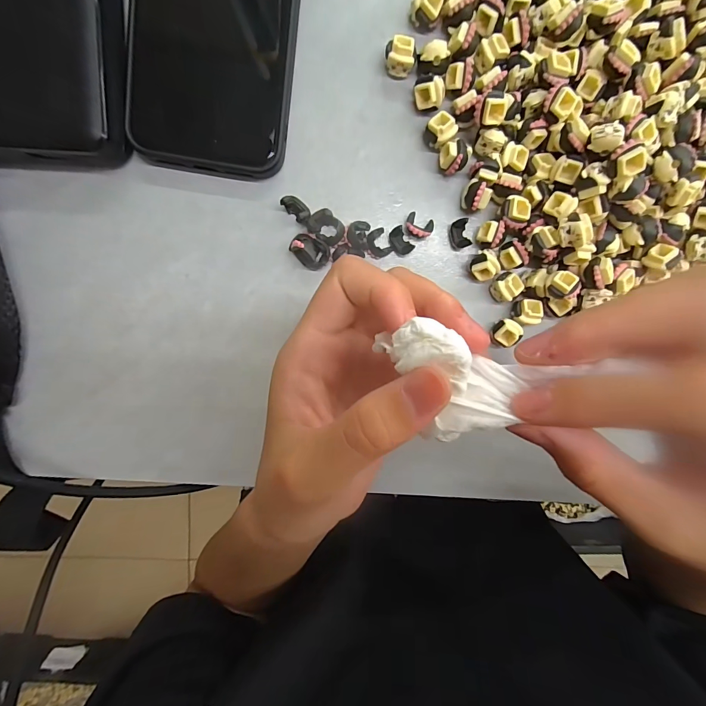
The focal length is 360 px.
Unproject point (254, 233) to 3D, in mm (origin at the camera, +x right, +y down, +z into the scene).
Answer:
(-54, -67, 201)

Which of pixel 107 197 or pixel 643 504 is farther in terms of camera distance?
pixel 107 197

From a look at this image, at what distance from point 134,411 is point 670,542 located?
0.252 metres

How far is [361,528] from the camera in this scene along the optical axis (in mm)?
280

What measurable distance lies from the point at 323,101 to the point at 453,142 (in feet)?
0.245

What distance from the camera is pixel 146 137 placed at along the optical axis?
0.610ft

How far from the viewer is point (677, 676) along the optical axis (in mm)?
180

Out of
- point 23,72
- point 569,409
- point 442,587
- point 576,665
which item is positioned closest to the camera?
point 569,409

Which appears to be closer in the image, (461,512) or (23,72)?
(23,72)

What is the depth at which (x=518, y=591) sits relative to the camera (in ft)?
0.796

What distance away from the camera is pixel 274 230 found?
20.0 cm

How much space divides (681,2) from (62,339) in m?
0.382

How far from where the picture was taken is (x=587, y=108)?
187 mm

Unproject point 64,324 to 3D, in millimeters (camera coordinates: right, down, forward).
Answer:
(-159, -17, 208)

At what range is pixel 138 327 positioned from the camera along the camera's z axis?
0.208 m

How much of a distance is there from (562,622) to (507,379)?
0.212 metres

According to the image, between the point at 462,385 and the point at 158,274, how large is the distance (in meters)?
0.180

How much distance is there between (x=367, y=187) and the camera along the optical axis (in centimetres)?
19.9

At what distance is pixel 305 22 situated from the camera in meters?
0.188

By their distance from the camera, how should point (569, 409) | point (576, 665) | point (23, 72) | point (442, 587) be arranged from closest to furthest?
point (569, 409)
point (23, 72)
point (576, 665)
point (442, 587)

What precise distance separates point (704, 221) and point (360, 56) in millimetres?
209

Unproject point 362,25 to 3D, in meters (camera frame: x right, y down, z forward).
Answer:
(0.006, -0.177, 0.187)

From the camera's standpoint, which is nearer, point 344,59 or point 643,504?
point 643,504
